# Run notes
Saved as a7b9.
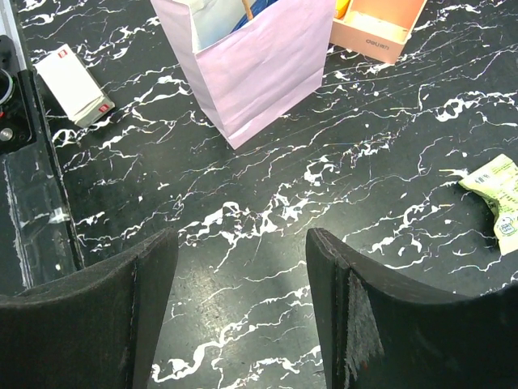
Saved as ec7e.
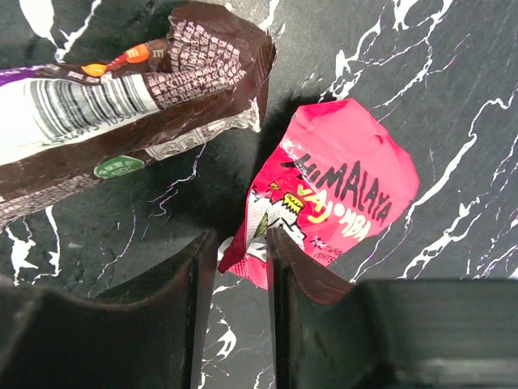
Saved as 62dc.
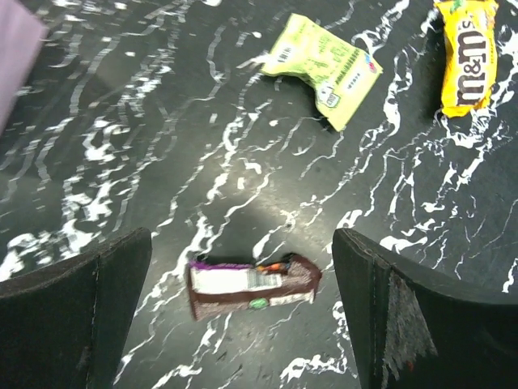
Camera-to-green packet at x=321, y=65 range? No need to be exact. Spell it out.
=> Twenty-nine centimetres
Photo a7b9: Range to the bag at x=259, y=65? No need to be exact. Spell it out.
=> Twenty-eight centimetres
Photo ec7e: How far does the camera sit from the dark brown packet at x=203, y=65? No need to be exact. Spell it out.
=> Nine centimetres
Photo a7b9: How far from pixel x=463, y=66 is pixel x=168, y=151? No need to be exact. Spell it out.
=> Forty-two centimetres
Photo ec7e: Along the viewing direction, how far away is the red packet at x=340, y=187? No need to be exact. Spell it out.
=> Fourteen centimetres
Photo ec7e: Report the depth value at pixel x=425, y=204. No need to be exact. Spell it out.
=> Nineteen centimetres
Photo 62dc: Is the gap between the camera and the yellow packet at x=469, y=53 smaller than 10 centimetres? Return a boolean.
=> False
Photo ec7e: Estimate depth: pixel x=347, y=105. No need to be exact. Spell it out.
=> Thirteen centimetres
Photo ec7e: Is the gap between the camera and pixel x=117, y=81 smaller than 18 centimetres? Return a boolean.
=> True
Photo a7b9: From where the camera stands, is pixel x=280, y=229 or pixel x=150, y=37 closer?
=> Pixel x=280, y=229
